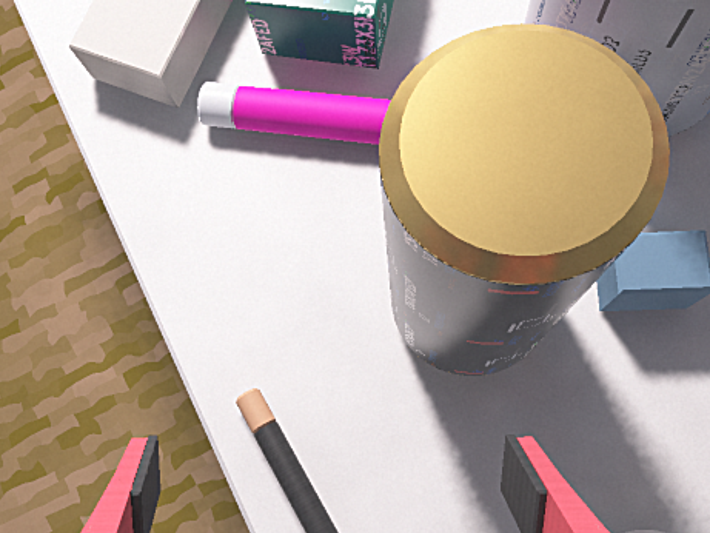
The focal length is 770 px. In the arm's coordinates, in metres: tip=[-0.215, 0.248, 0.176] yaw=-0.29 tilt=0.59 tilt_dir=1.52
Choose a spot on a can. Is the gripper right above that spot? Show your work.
Can: pixel (512, 188)
Where the gripper would land: (364, 471)
Error right in the picture ~ 0.036 m
Error up in the picture ~ 0.047 m
Picture right, in the arm's axes = (cos(yaw), sin(yaw)) = (cos(-0.29), sin(-0.29)) = (0.958, -0.286)
Picture up, in the arm's axes = (-sin(yaw), cos(yaw)) = (0.286, 0.958)
Move = error right * picture right + error up * picture up = 0.036 * (0.958, -0.286) + 0.047 * (0.286, 0.958) = (0.048, 0.035) m
Target = tip + move = (-0.215, 0.248) + (0.048, 0.035) = (-0.167, 0.283) m
Distance to move = sqrt(0.048**2 + 0.035**2) = 0.059 m
Lined up (within 0.02 m)? 0.059 >= 0.02, so no
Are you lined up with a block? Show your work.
Block: pixel (658, 273)
Where the gripper would land: (364, 471)
Error right in the picture ~ 0.093 m
Error up in the picture ~ 0.058 m
Picture right, in the arm's axes = (cos(yaw), sin(yaw)) = (cos(-0.29), sin(-0.29)) = (0.958, -0.286)
Picture up, in the arm's axes = (-sin(yaw), cos(yaw)) = (0.286, 0.958)
Move = error right * picture right + error up * picture up = 0.093 * (0.958, -0.286) + 0.058 * (0.286, 0.958) = (0.106, 0.029) m
Target = tip + move = (-0.215, 0.248) + (0.106, 0.029) = (-0.109, 0.277) m
Distance to move = sqrt(0.106**2 + 0.029**2) = 0.110 m
Lined up (within 0.02 m)? 0.110 >= 0.02, so no
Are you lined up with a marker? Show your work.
Marker: pixel (291, 113)
Where the gripper would land: (364, 471)
Error right in the picture ~ -0.021 m
Error up in the picture ~ 0.126 m
Picture right, in the arm's axes = (cos(yaw), sin(yaw)) = (cos(-0.29), sin(-0.29)) = (0.958, -0.286)
Picture up, in the arm's axes = (-sin(yaw), cos(yaw)) = (0.286, 0.958)
Move = error right * picture right + error up * picture up = -0.021 * (0.958, -0.286) + 0.126 * (0.286, 0.958) = (0.016, 0.127) m
Target = tip + move = (-0.215, 0.248) + (0.016, 0.127) = (-0.199, 0.375) m
Distance to move = sqrt(0.016**2 + 0.127**2) = 0.128 m
Lined up (within 0.02 m)? 0.128 >= 0.02, so no
